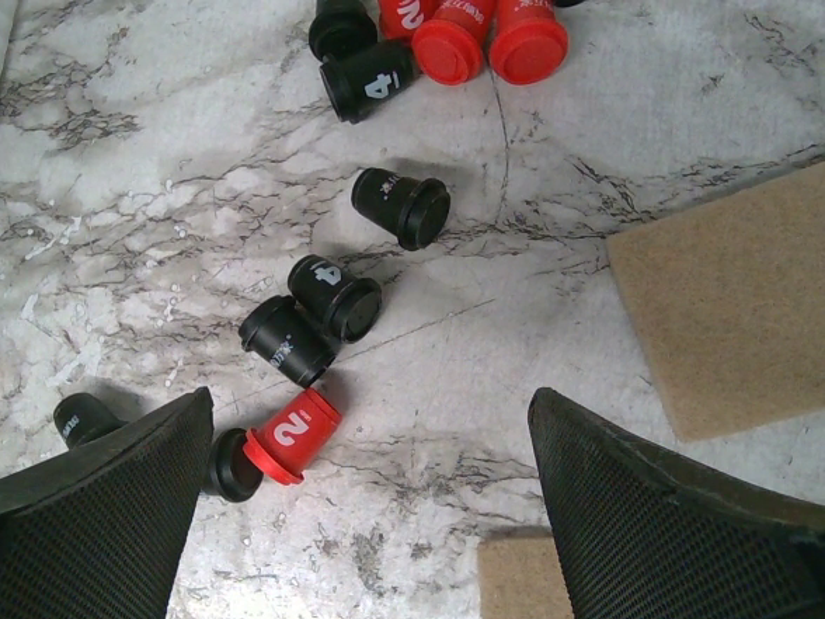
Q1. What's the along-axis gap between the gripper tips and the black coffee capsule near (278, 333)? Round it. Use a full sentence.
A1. Depth-wise, along the approach, the black coffee capsule near (278, 333) lies in front of the fingers by 0.09 meters.

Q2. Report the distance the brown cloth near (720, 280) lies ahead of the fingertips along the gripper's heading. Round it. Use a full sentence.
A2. Along the tool axis, the brown cloth near (720, 280) sits beyond the tool tip by 0.09 meters.

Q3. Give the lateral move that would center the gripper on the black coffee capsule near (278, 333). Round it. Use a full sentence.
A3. The off-center distance of the black coffee capsule near (278, 333) from the gripper centerline is 0.04 meters to the left.

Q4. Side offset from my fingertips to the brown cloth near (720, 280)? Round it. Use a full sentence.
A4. For the fingers to line up with the brown cloth near (720, 280), the hand should shift 0.16 meters to the right.

